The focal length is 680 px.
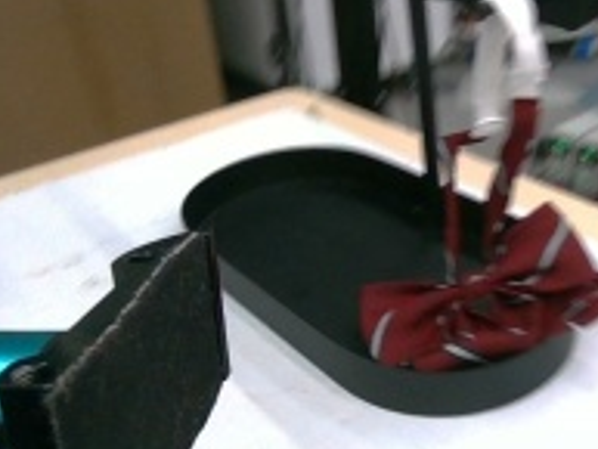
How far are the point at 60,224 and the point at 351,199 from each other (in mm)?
219

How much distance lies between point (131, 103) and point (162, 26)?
0.784 feet

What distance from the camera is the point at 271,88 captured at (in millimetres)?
2490

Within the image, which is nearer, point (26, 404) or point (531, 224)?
point (26, 404)

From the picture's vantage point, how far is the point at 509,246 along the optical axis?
1.169 ft

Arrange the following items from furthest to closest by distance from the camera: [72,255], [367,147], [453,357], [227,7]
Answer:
[227,7] > [367,147] > [72,255] > [453,357]

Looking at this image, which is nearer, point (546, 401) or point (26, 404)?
point (26, 404)

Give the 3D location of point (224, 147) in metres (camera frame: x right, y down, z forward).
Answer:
(-0.064, -0.071, 0.644)

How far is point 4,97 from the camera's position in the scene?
1915 millimetres

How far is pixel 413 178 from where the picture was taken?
478 mm

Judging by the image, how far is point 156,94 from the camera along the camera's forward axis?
2.09 meters

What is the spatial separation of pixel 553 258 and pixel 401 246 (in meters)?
0.13

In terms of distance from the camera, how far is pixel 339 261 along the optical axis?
44.9 centimetres

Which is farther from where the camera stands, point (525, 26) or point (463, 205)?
point (463, 205)

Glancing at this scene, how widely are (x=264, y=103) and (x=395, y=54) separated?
1.89 m

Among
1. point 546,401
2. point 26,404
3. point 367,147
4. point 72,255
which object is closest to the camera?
point 26,404

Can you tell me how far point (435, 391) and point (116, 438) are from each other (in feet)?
0.84

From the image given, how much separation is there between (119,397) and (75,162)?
25.83 inches

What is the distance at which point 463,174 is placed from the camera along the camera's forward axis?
0.57 m

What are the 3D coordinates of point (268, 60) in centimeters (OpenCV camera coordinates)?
(-9.7, -57.9, 245.3)

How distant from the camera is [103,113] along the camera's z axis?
204.5cm

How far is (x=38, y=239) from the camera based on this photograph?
530mm

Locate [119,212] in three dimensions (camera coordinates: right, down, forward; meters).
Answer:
(-0.134, -0.009, 0.553)
